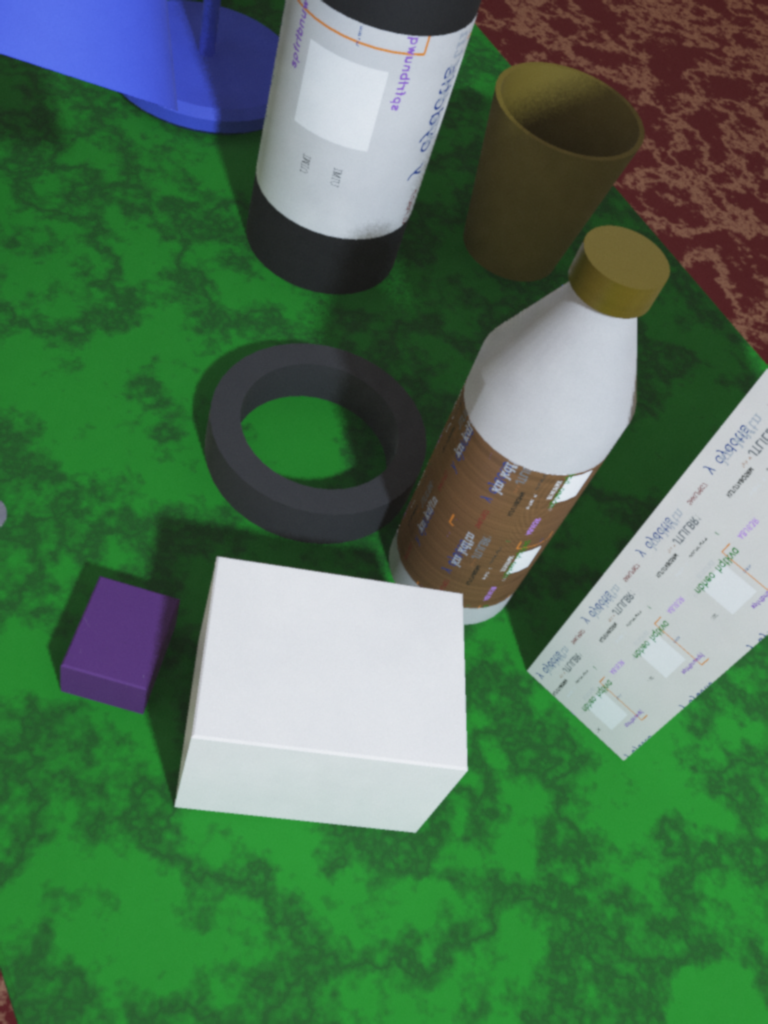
| lens-to-point (478, 806) distance | 0.42 m |
| the box at (325, 698) / the block at (119, 645) distance | 0.09 m |
| point (367, 197)–the cup at (540, 177) distance | 0.10 m |
| foreground pick, the block at (119, 645) vs the cup at (540, 177) | the block |
| point (480, 602) camera range | 0.45 m |
